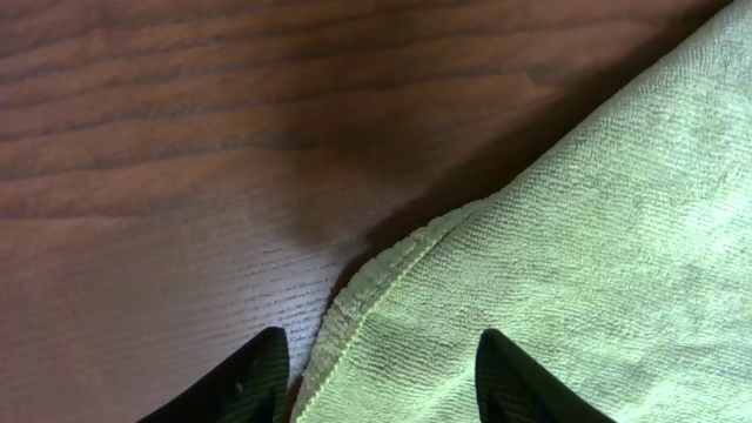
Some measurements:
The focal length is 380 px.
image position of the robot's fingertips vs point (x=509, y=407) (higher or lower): Higher.
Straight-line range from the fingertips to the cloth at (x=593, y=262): 10.9 cm.
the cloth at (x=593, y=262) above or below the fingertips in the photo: Above.
